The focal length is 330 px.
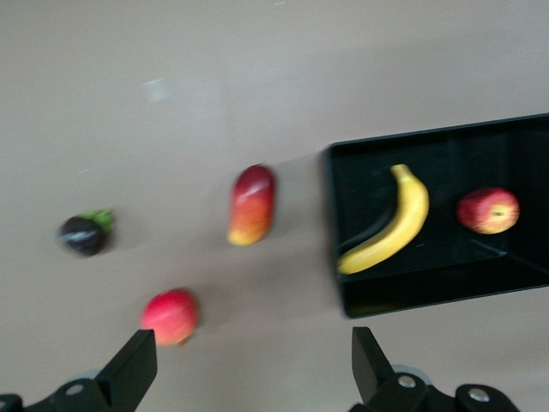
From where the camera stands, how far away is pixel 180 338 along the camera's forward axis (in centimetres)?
49.5

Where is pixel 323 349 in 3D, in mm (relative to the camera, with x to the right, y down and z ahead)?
(81, 243, 575)

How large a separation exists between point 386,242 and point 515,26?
14.83 inches

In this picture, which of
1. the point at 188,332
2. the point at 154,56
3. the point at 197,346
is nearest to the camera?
the point at 154,56

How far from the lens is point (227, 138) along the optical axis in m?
0.497

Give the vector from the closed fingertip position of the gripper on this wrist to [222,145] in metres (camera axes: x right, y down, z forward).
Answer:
(-0.071, -0.159, 0.334)

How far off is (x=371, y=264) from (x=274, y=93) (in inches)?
11.69

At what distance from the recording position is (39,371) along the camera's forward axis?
547 mm

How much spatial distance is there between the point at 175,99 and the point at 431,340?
1.921 feet

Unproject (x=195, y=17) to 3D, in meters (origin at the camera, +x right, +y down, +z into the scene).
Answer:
(-0.115, -0.270, 0.464)

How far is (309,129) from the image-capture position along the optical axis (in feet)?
1.653

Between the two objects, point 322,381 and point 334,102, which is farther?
point 322,381

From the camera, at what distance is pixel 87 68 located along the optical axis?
467mm

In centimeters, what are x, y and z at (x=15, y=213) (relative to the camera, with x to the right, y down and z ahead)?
(-39.4, 0.5, 49.7)

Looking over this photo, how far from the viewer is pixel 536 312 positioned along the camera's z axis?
0.589 metres

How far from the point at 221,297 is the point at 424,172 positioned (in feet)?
1.259

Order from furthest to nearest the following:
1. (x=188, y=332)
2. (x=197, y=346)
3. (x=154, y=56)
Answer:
(x=197, y=346)
(x=188, y=332)
(x=154, y=56)

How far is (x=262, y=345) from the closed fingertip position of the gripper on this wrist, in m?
0.435

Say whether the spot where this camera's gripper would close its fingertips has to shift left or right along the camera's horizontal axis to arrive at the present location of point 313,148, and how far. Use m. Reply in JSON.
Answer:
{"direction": "right", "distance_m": 0.066}

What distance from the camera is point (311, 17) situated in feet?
1.557

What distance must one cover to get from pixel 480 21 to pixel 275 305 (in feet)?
1.765

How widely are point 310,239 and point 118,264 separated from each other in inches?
12.04

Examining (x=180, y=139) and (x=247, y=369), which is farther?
(x=247, y=369)

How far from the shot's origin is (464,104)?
51.2 cm

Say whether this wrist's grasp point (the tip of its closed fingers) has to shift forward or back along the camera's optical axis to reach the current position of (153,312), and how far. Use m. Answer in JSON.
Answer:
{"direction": "forward", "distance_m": 0.318}

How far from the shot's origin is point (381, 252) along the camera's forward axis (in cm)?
50.8

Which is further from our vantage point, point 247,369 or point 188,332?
point 247,369
